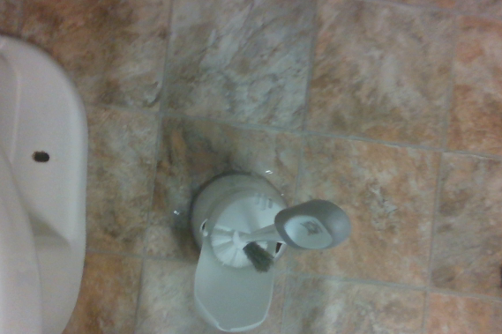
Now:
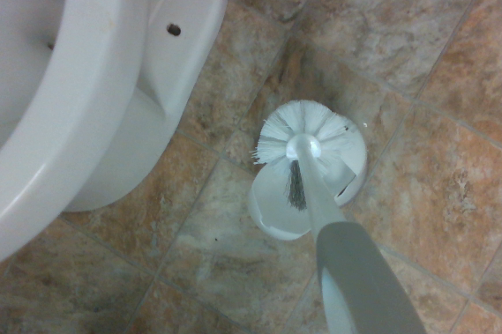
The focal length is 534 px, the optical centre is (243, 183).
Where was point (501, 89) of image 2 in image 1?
[373, 93]
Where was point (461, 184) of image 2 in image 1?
[376, 191]
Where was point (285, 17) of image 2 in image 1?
[149, 101]
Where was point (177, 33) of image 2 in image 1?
[46, 158]
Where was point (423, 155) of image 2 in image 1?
[331, 179]
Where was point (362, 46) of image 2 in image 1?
[234, 101]
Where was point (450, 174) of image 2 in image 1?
[363, 187]
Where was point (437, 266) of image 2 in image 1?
[385, 274]
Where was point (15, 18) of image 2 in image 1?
out of view
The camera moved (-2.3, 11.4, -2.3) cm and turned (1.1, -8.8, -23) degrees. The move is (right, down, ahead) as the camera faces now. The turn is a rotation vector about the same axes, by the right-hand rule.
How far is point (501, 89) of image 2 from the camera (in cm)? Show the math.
Match in image 1: (373, 93)
Lens distortion: small
Without the rotation = (373, 93) rotated by (-1.1, 8.8, 23) degrees = (486, 176)
Parallax in y = 176 - 89 = 87 px
Pixels from centre = 176 - 183 = -7 px
Depth = (focal length · move down - pixels from centre · move ahead) / parallax = (534 · 11.4 - (-7) · (-2.3)) / 87 = (6087.6 - 16.1) / 87 = 6071.5 / 87 = 69.8 cm
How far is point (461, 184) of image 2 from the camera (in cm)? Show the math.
Match in image 1: (376, 191)
Lens distortion: small
Without the rotation = (376, 191) rotated by (-1.1, 8.8, 23) degrees = (448, 273)
Parallax in y = 273 - 184 = 89 px
Pixels from centre = 273 - 183 = 90 px
Depth = (focal length · move down - pixels from centre · move ahead) / parallax = (534 · 11.4 - 90 · (-2.3)) / 89 = (6087.6 - (-207)) / 89 = 6294.6 / 89 = 70.7 cm
